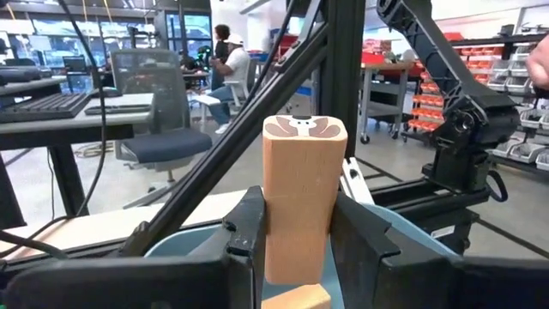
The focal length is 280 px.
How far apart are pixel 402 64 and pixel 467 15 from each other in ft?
2.765

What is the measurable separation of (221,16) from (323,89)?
500.9 cm

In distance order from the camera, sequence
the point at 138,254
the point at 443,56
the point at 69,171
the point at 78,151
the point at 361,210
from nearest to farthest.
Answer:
the point at 361,210
the point at 138,254
the point at 443,56
the point at 69,171
the point at 78,151

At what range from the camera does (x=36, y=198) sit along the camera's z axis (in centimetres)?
214.7

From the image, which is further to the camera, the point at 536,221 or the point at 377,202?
the point at 536,221

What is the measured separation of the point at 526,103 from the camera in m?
2.539

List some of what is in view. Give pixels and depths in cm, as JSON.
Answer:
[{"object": "plain block", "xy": [302, 197], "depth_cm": 9.5}]

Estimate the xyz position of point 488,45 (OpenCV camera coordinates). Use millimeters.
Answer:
(2082, -1106, 2703)

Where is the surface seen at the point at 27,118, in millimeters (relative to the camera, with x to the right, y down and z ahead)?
(-607, -94, 668)

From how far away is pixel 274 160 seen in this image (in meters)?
0.089

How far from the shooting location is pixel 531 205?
197.3 centimetres

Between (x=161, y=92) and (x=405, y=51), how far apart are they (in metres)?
2.969

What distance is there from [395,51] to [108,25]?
3.905 metres

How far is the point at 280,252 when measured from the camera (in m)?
0.106

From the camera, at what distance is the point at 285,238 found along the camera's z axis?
0.103 m

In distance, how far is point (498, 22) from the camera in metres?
2.864

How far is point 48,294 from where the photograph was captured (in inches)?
1.37

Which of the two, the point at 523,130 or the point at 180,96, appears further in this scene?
the point at 523,130
